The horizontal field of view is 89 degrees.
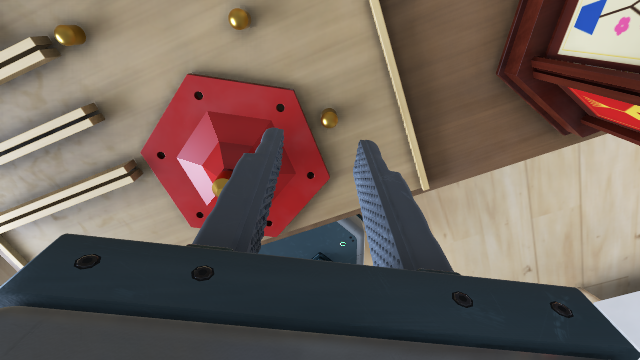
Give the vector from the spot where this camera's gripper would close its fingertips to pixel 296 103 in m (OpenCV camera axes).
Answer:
(-0.024, -0.062, 0.134)

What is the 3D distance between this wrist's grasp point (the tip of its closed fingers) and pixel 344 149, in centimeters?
16.9

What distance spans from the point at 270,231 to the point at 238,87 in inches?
7.08

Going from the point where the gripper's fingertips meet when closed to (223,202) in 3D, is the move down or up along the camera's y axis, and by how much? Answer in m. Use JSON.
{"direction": "down", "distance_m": 0.026}

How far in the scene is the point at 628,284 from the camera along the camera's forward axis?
148.3 cm

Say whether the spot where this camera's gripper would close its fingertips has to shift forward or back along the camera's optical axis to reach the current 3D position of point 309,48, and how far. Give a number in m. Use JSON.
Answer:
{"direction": "forward", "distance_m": 0.118}

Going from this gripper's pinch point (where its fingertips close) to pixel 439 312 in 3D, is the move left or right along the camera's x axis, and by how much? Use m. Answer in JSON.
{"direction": "right", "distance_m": 0.026}

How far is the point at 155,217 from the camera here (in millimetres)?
411

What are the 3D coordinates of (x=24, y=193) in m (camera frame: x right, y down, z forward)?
(-0.359, 0.016, 0.395)

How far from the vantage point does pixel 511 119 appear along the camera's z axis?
1.206 feet

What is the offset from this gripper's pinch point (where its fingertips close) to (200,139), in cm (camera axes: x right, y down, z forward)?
(-12.9, -2.6, 14.6)

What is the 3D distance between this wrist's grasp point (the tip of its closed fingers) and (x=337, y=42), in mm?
167

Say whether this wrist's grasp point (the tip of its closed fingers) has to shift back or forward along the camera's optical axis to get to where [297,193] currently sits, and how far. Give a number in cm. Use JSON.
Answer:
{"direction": "forward", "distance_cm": 18.1}

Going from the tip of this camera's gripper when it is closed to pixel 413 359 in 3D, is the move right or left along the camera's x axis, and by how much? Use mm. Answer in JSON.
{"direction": "right", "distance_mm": 17}

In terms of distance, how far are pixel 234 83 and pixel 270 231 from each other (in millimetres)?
184

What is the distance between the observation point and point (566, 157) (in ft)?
3.947

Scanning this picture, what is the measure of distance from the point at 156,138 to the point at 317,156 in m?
0.178

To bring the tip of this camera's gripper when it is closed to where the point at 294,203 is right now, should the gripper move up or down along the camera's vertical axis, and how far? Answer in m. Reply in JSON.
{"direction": "down", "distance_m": 0.046}

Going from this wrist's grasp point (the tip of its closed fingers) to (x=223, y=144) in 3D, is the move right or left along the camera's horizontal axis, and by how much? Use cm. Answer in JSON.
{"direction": "left", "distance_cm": 10.2}

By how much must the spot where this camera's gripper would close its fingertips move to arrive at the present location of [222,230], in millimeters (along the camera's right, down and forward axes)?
(-30, 34, -106)
